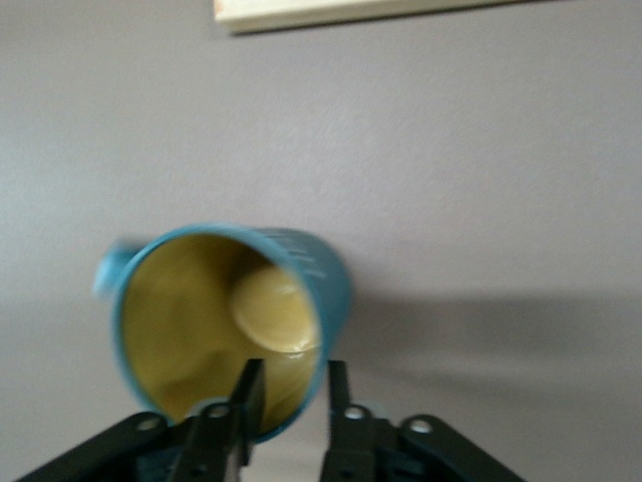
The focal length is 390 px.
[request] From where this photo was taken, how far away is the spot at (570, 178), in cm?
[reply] 20.2 cm
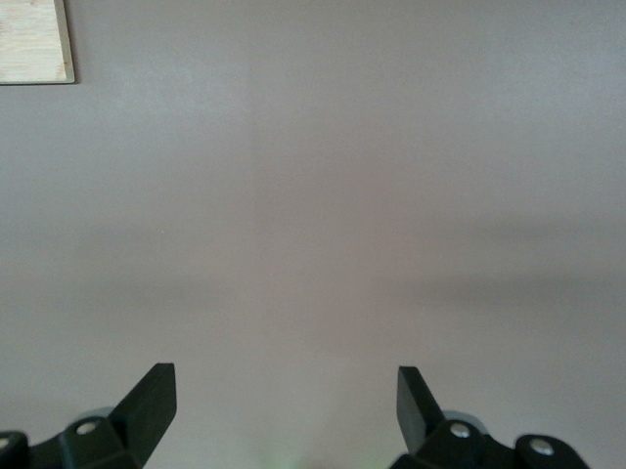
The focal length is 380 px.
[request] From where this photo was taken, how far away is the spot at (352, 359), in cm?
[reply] 57.3 cm
